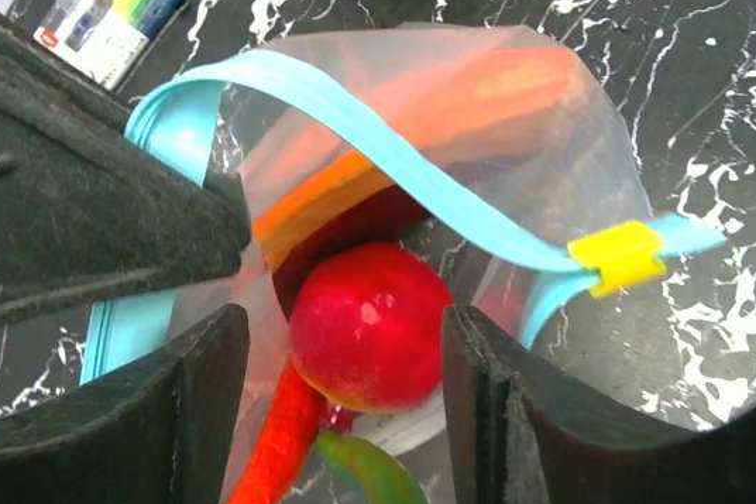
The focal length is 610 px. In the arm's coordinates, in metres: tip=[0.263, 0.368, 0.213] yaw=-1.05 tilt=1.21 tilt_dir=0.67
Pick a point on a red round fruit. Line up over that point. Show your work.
Red round fruit: at (373, 300)
Where the gripper would land: (342, 316)
Gap right in the picture ≈ -0.025 m, after correcting for the viewing angle (in raw pixels, the point is right of the landing spot)
Gap up in the picture ≈ 0.025 m
Picture right, in the arm's axes = (cos(yaw), sin(yaw)) = (cos(-1.05), sin(-1.05)) = (0.498, -0.867)
Picture up, in the arm's axes = (-sin(yaw), cos(yaw)) = (0.867, 0.498)
Move = gap right * picture right + gap up * picture up = -0.025 * (0.498, -0.867) + 0.025 * (0.867, 0.498) = (0.009, 0.034) m
New position = tip + move = (0.263, 0.368) + (0.009, 0.034) = (0.272, 0.402) m
Length of the move = sqrt(0.009^2 + 0.034^2) = 0.035 m
Lined up to begin with (within 0.02 m)? 0.035 >= 0.02, so no
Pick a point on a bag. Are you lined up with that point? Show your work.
Bag: at (452, 119)
Where the gripper would land: (342, 316)
Gap right in the picture ≈ 0.027 m
Gap up in the picture ≈ 0.055 m
Picture right, in the arm's axes = (cos(yaw), sin(yaw)) = (cos(-1.05), sin(-1.05)) = (0.498, -0.867)
Picture up, in the arm's axes = (-sin(yaw), cos(yaw)) = (0.867, 0.498)
Move = gap right * picture right + gap up * picture up = 0.027 * (0.498, -0.867) + 0.055 * (0.867, 0.498) = (0.061, 0.004) m
New position = tip + move = (0.263, 0.368) + (0.061, 0.004) = (0.324, 0.372) m
Length of the move = sqrt(0.061^2 + 0.004^2) = 0.061 m
Lined up (within 0.02 m)? 0.061 >= 0.02, so no
